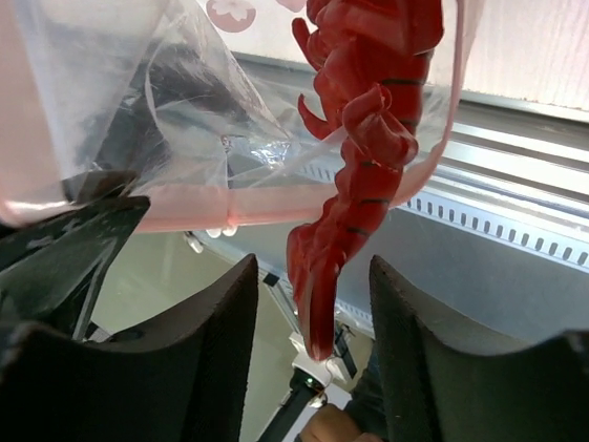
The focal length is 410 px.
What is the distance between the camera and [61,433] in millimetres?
45

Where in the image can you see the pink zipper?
(190, 208)

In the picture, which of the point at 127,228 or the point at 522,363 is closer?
the point at 522,363

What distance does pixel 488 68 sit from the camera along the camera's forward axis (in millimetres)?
260

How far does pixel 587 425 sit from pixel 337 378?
1033mm

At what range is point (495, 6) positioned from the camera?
0.756ft

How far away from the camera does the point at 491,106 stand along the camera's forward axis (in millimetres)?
279

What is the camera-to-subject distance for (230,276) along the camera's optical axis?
0.126m

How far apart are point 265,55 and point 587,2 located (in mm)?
260

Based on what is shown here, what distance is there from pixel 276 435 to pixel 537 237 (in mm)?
818

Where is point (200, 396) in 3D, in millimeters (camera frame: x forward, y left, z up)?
(80, 18, -34)

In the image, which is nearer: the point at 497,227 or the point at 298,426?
the point at 497,227

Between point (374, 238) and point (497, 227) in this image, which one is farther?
point (374, 238)

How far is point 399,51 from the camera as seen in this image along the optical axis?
0.113 metres

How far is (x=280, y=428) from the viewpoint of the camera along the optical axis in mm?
958

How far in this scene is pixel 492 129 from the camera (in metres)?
0.292

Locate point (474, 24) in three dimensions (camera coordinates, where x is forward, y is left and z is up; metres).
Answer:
(0.242, -0.109, 0.120)

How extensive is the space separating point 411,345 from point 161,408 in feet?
0.161
